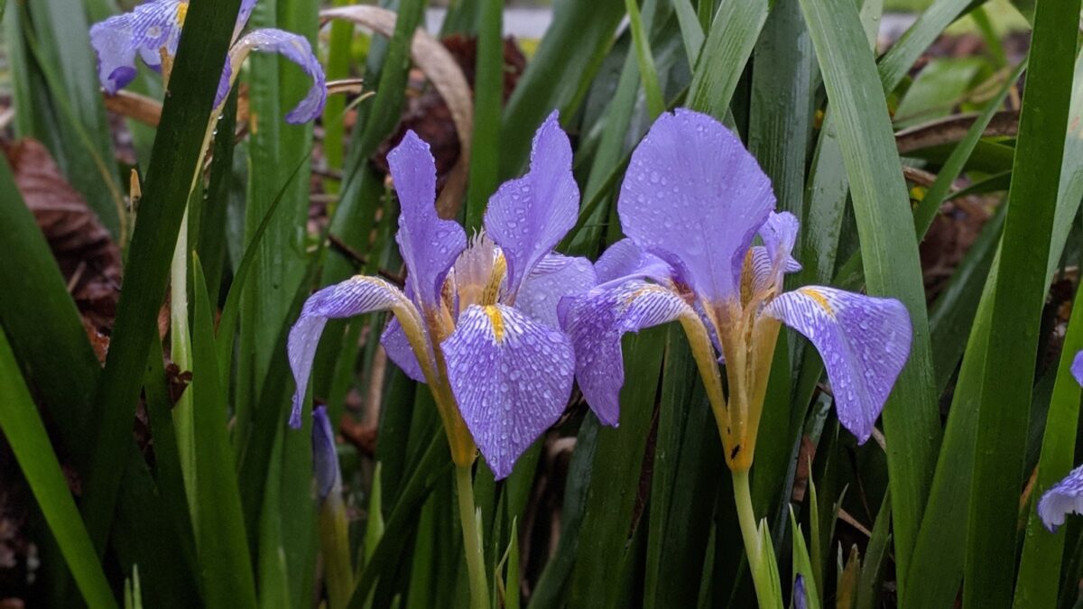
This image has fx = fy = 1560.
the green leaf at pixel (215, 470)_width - 0.010 metres.
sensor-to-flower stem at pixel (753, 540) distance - 0.342 metres.
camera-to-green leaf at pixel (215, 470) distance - 0.396 metres.
